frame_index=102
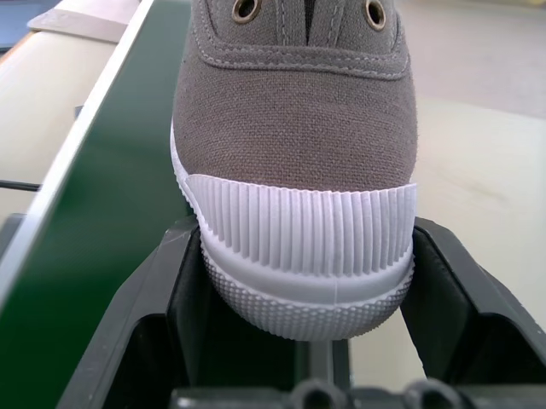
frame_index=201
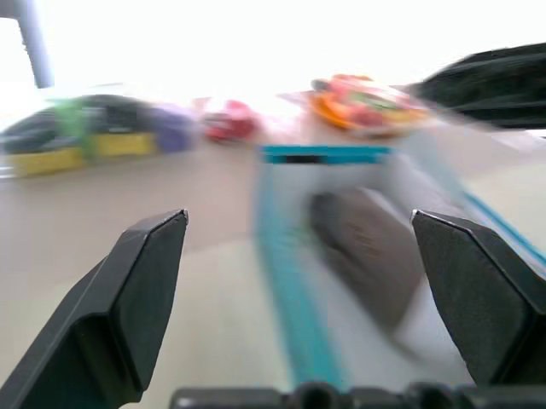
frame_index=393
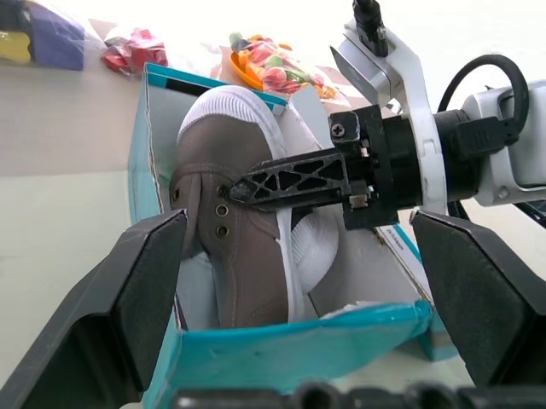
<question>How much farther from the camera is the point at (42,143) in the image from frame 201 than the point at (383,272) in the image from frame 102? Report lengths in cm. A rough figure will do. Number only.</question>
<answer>30</answer>
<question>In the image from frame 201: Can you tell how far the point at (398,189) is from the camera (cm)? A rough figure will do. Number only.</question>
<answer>30</answer>
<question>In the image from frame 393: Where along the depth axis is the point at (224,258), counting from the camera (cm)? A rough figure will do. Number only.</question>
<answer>19</answer>
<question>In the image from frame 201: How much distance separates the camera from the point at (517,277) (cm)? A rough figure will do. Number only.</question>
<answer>6</answer>
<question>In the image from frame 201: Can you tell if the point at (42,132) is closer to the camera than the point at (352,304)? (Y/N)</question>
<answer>N</answer>
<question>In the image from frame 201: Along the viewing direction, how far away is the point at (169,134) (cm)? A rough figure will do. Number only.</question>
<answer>43</answer>
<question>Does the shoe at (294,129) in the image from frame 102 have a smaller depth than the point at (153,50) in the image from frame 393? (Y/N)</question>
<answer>Y</answer>
